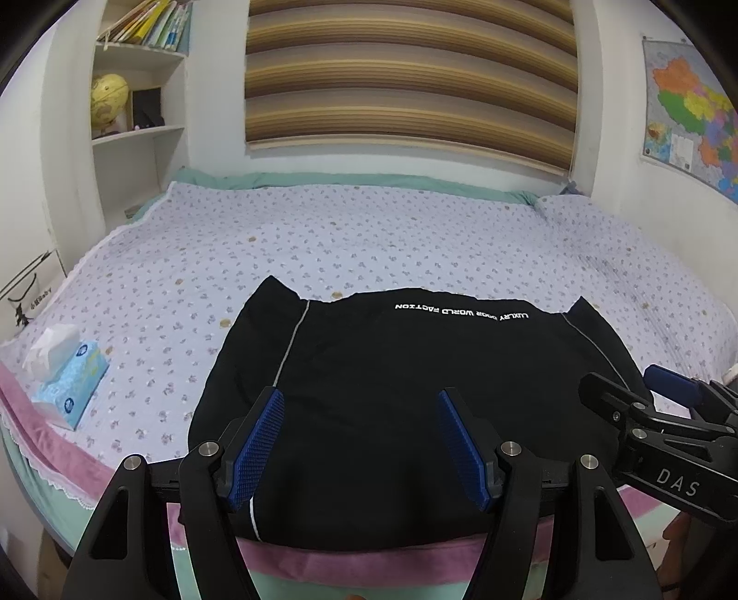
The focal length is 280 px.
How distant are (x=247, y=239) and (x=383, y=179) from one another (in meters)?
0.598

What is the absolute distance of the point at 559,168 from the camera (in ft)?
2.903

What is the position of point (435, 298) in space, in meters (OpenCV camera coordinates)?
(0.086, -0.021, 0.336)

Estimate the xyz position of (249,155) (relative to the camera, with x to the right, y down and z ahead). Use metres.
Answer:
(-0.457, -0.646, 0.951)

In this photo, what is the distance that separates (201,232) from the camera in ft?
2.301

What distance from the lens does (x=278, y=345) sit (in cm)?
28.0

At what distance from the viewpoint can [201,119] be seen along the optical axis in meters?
0.835

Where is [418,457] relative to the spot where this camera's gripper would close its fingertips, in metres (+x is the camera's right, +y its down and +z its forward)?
(0.039, 0.063, 0.049)

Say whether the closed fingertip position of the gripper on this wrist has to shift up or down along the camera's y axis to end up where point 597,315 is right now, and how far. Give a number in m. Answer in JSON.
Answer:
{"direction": "up", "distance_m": 0.036}

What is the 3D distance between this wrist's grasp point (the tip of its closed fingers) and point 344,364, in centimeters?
12.4

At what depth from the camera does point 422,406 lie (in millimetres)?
213

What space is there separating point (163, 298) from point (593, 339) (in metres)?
0.727

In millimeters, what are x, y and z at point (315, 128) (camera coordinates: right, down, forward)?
(-180, -700, 887)

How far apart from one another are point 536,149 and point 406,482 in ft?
4.110

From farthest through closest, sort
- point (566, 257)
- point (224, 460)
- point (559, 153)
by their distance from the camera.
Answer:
1. point (559, 153)
2. point (566, 257)
3. point (224, 460)

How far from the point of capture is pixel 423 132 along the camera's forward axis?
885mm

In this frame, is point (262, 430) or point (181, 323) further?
point (181, 323)

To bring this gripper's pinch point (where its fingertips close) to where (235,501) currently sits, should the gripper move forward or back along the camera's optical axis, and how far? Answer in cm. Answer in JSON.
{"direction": "back", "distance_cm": 7.2}

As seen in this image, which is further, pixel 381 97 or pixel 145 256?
pixel 381 97

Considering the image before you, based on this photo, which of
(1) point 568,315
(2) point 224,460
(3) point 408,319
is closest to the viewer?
(2) point 224,460

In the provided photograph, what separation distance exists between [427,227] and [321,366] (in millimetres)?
625

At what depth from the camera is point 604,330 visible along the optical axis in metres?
0.305

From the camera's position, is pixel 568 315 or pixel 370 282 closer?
pixel 568 315

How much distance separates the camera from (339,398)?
0.222 meters

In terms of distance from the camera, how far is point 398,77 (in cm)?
75.6

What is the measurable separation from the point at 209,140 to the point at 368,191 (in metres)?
0.726

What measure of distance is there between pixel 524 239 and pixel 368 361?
75.8cm
